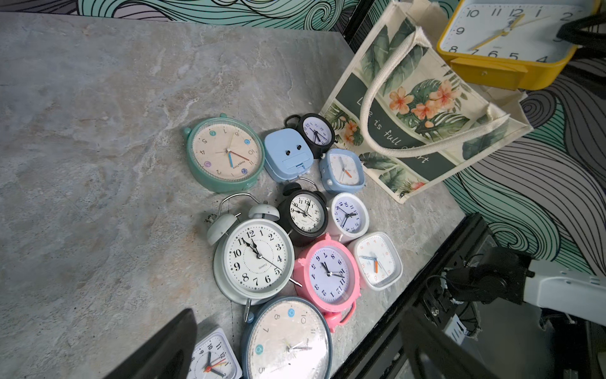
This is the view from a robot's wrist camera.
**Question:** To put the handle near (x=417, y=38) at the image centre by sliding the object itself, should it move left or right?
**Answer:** left

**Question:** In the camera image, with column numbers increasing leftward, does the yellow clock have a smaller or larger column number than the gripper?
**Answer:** smaller

